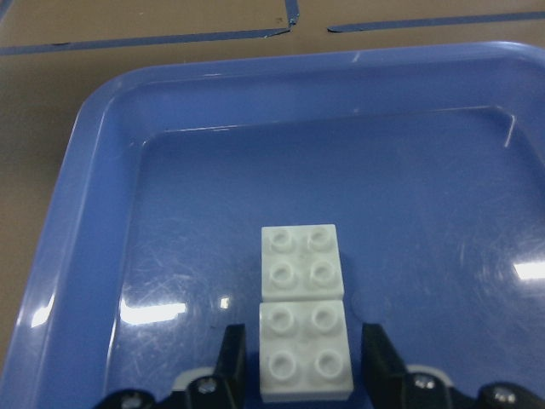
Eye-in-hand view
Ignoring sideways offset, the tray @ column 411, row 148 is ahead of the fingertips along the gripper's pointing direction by 0.070 metres.
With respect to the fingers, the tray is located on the right.
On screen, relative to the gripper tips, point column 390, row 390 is lower.
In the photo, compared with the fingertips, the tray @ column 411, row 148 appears higher.
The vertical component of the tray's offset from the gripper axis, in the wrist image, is 0.082 metres up.
